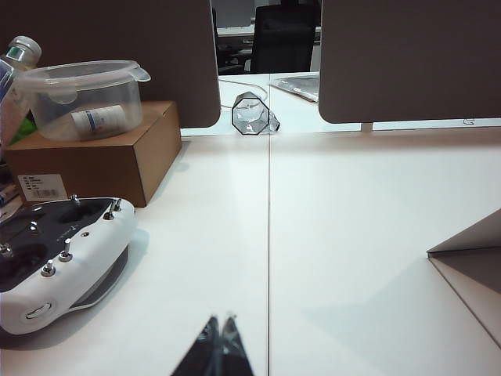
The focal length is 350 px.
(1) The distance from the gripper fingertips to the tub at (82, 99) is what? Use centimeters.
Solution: 44.0 cm.
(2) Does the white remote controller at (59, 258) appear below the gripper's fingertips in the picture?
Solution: Nope.
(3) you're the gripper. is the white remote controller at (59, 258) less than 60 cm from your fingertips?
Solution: Yep.
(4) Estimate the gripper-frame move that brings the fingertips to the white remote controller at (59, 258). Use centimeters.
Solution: 15.2 cm to the left, 11.0 cm down, 15.9 cm forward.
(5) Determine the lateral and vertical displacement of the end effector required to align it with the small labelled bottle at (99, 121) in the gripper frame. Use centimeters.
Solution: 20.1 cm to the left, 7.0 cm down.
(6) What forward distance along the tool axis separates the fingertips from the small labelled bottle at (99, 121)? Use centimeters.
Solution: 38.3 cm.
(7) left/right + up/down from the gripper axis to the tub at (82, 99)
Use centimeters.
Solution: 21.4 cm to the left, 4.0 cm down.
